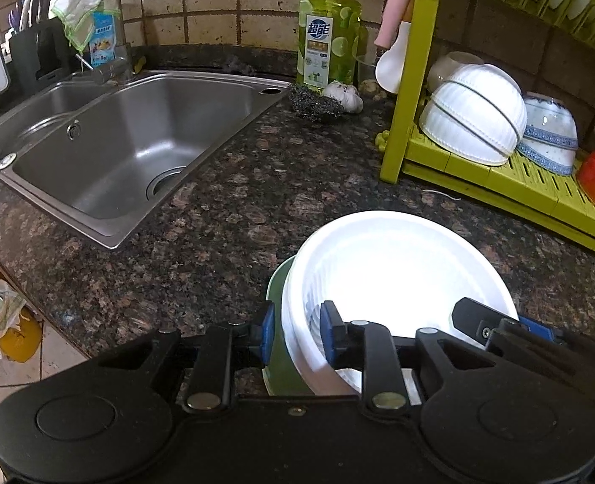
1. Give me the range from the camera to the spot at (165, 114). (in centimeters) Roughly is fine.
66 cm
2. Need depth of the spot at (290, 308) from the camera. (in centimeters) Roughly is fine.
13 cm
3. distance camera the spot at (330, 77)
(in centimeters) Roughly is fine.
47 cm
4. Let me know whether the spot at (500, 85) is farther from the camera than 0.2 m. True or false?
True
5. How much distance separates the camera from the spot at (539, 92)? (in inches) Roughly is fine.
16 in
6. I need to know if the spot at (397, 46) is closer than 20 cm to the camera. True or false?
False
